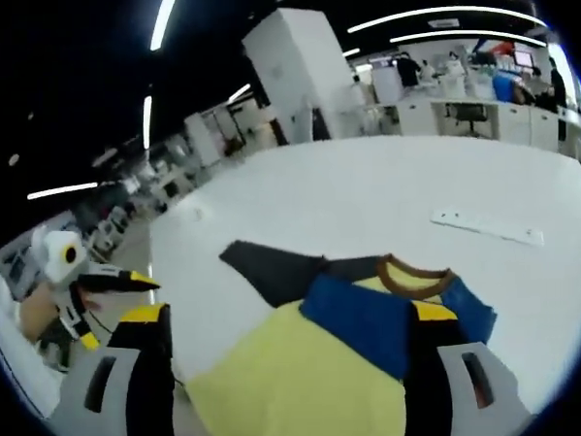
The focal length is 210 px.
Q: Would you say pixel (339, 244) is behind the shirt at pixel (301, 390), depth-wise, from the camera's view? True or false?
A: True.
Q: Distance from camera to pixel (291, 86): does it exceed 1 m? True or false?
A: True.
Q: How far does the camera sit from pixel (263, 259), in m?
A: Pixel (263, 259) sits about 0.497 m away.
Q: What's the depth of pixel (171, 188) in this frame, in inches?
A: Depth: 210.5 in.
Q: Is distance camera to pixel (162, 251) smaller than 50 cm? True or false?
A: False.
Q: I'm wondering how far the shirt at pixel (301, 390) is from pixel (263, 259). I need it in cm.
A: Estimated: 32.8 cm.
